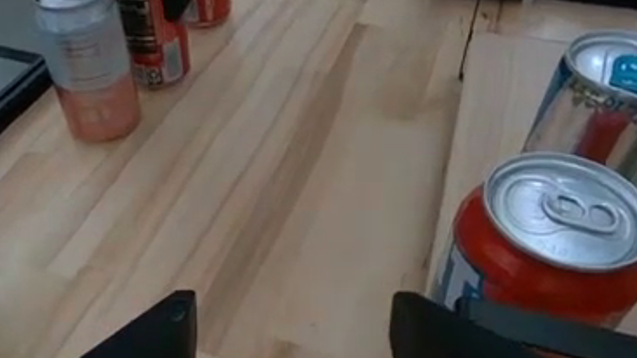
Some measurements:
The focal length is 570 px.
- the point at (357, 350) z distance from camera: 341 mm
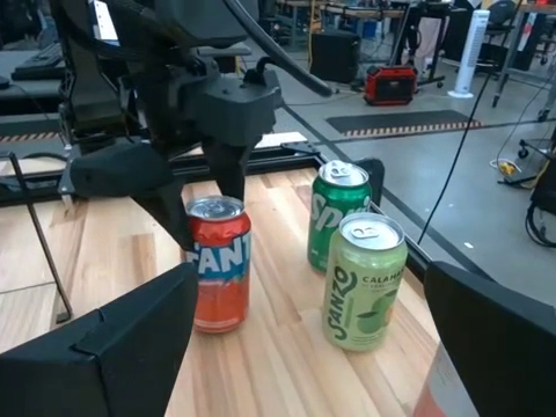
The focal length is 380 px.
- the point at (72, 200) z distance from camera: 573 mm
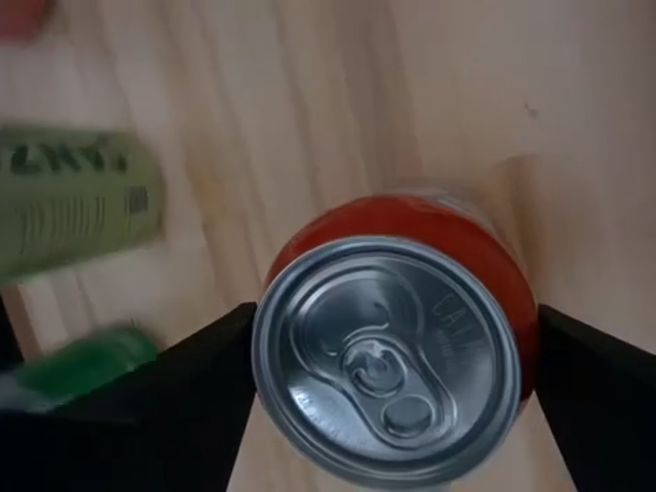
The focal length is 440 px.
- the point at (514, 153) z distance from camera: 182 mm
